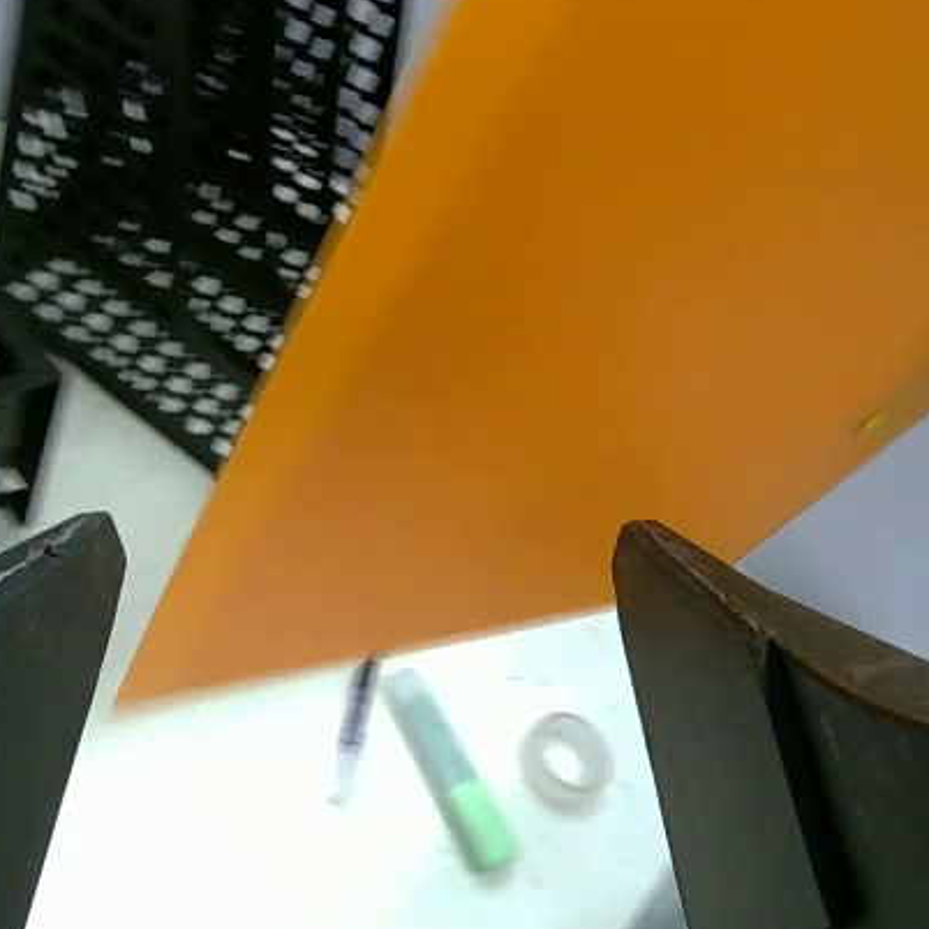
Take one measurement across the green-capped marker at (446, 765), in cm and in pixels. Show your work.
True size ≈ 11.8 cm
Edge pixels: (398, 674), (501, 868)
Size in the image = √((501 - 398)² + (868 - 674)²) = 220 px
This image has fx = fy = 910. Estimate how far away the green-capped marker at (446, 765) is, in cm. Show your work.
Depth = focal length × true size / size in the image = 910 × 11.8 / 220 = 48.8 cm
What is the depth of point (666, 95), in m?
0.136
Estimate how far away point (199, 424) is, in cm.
56.4
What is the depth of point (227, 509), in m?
0.183
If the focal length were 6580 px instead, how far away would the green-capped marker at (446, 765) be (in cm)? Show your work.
Depth = focal length × true size / size in the image = 6580 × 11.8 / 220 = 352.9 cm
